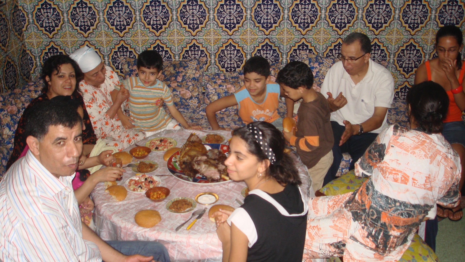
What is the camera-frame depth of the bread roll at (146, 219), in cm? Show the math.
Edge pixels: (134, 218), (161, 218)
Actual size across the line of sight ≈ 16.9 cm
Size in pixels = 161 − 134 = 27 px
Focal length ≈ 340 px
Depth = focal length × actual size / size in pixels = 340 × 16.9 / 27 = 212.8 cm
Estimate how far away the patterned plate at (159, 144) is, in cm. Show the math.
Edge pixels: (145, 144), (176, 144)
Actual size across the line of sight ≈ 29.5 cm
Size in pixels = 176 − 145 = 31 px
Depth = focal length × actual size / size in pixels = 340 × 29.5 / 31 = 323.5 cm
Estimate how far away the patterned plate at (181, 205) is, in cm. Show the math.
Edge pixels: (165, 205), (196, 205)
Actual size across the line of sight ≈ 21.0 cm
Size in pixels = 196 − 165 = 31 px
Depth = focal length × actual size / size in pixels = 340 × 21.0 / 31 = 230.3 cm
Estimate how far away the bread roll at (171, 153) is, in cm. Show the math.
Edge pixels: (164, 160), (178, 147)
Actual size across the line of sight ≈ 17.0 cm
Size in pixels = √((178 − 164)² + (160 − 147)²) = 19 px
Depth = focal length × actual size / size in pixels = 340 × 17.0 / 19 = 304.2 cm
